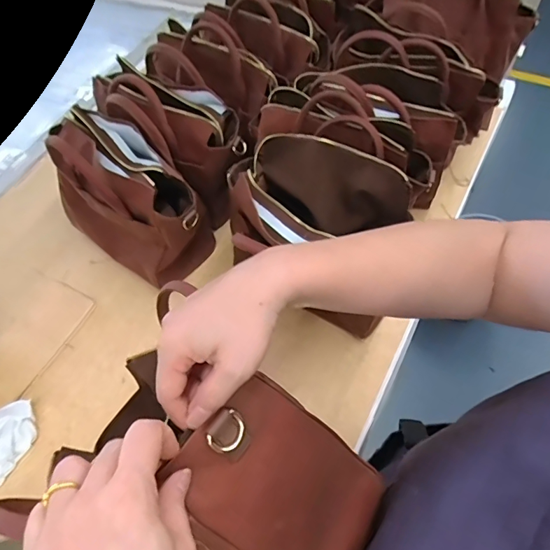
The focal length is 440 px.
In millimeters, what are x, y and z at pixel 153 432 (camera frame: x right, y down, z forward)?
(-70, 91, 253)

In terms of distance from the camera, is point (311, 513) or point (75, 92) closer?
point (311, 513)

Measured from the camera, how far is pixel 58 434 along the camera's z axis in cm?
58.9

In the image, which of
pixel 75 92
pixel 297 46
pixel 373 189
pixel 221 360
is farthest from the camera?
pixel 75 92

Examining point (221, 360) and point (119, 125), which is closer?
point (221, 360)

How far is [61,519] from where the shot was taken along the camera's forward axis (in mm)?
222

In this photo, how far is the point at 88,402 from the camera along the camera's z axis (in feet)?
2.027

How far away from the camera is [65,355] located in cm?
66.1

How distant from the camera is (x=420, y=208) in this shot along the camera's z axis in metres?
0.759

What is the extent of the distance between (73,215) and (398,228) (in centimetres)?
58.6

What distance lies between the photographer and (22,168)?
860mm

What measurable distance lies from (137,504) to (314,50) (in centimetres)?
70.2

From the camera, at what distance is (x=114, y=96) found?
0.583m

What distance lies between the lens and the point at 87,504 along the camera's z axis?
8.71 inches

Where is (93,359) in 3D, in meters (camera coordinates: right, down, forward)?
(-0.272, 0.126, 0.656)

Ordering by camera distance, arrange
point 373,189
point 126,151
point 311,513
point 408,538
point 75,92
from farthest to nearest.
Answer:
point 75,92 → point 126,151 → point 373,189 → point 311,513 → point 408,538

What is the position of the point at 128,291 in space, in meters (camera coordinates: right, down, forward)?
(-0.235, 0.026, 0.702)

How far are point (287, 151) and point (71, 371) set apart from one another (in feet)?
1.477

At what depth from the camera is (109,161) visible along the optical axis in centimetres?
63.2

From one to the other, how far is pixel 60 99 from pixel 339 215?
0.798 m

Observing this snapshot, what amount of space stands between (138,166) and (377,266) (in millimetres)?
441

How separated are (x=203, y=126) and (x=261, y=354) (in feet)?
1.519

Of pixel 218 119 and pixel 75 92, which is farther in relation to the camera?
pixel 75 92
